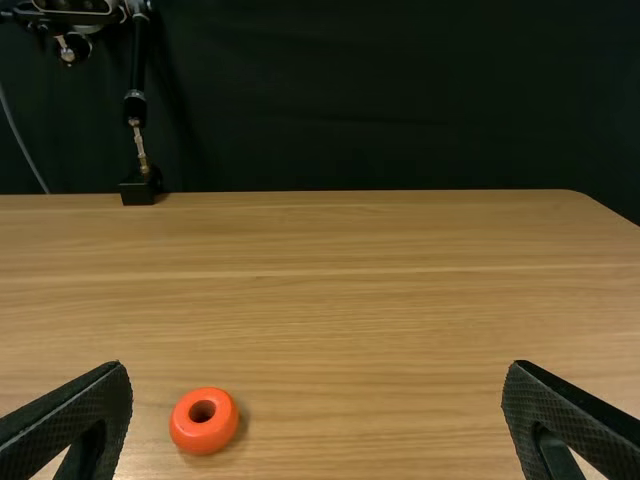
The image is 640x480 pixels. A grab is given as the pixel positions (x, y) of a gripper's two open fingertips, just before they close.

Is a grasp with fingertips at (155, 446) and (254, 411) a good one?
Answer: Yes

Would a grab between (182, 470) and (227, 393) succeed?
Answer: Yes

